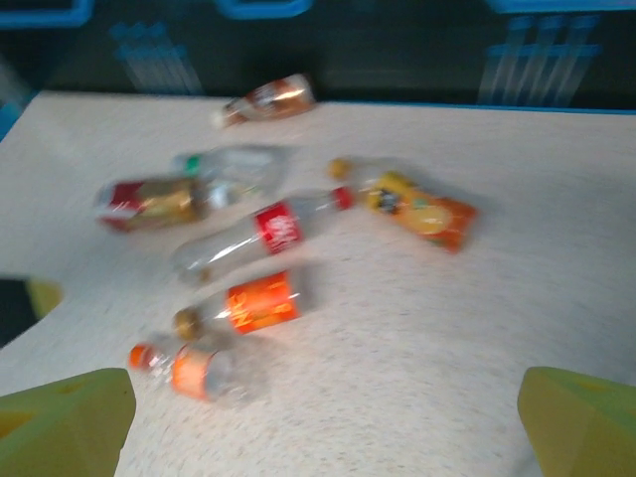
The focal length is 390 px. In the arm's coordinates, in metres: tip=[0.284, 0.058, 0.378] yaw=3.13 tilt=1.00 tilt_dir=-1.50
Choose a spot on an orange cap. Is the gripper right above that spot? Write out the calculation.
Orange cap: at (140, 357)
Where the gripper would land: (372, 450)
Error right in the picture ~ -0.257 m
Error up in the picture ~ 0.096 m
Picture right, in the arm's axes = (cos(yaw), sin(yaw)) = (cos(3.13), sin(3.13)) = (-1.000, 0.012)
Picture up, in the arm's axes = (-sin(yaw), cos(yaw)) = (-0.012, -1.000)
Move = error right * picture right + error up * picture up = -0.257 * (-1.000, 0.012) + 0.096 * (-0.012, -1.000) = (0.256, -0.099) m
Goal = tip + move = (0.284, 0.058) + (0.256, -0.099) = (0.540, -0.041) m
Length of the move = sqrt(0.256**2 + (-0.099)**2) = 0.274 m
Lined up (within 0.02 m)? 0.274 >= 0.02, so no
